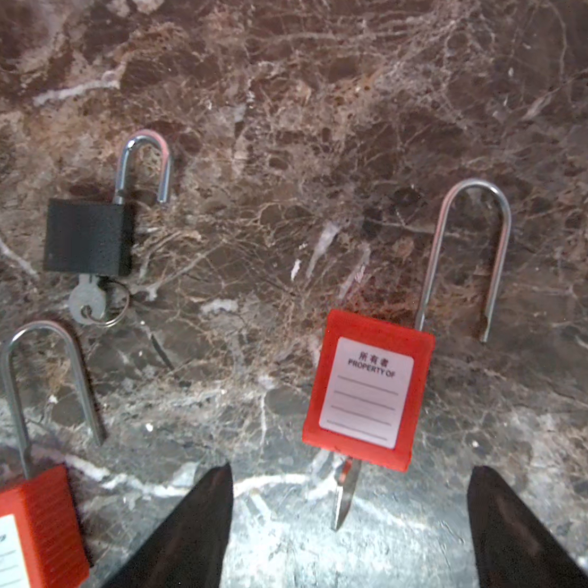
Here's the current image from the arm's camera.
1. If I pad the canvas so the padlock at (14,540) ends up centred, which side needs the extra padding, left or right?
Left.
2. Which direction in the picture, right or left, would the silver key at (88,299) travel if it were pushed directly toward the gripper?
Right.
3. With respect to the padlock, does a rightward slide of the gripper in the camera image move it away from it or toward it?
Away from it.
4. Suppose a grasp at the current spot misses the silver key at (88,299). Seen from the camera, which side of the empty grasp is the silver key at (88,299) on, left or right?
Left.
